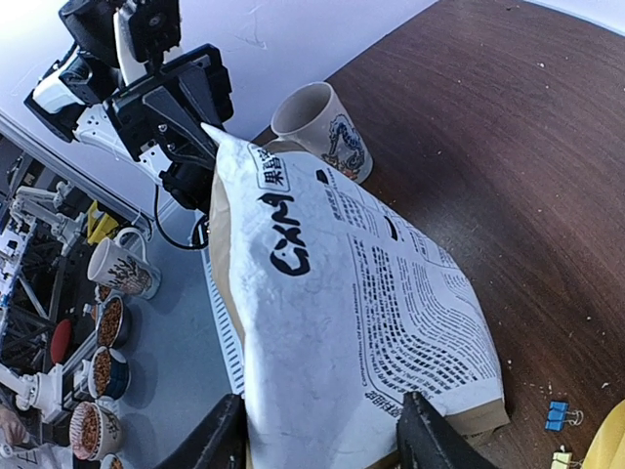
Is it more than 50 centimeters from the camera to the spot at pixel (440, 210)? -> Nope
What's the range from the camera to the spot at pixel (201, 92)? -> Approx. 21.0 centimeters
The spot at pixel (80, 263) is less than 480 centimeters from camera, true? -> Yep
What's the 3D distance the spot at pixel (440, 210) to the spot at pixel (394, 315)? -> Approx. 27.3 centimeters
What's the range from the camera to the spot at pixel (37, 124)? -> Approx. 51.9 centimeters
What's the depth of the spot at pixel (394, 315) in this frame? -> Approx. 14.2 centimeters
